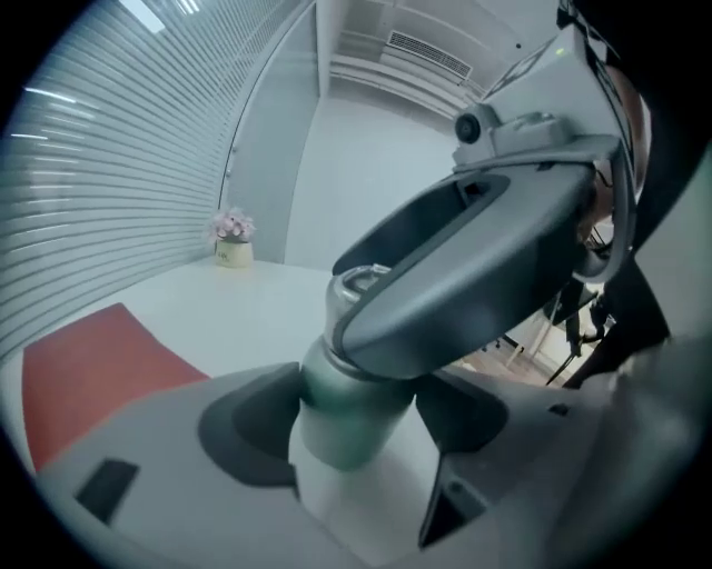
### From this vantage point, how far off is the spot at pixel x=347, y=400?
5.5 centimeters

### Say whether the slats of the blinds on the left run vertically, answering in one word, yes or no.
No

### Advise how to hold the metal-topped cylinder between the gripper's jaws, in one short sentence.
Hold it upright with a gentle, steady grip around its sides so it doesn't get crushed or spill.

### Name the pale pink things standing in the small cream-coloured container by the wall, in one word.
Flowers

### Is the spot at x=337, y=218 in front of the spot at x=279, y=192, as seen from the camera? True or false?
False

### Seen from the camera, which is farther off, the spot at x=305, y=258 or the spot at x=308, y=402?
The spot at x=305, y=258

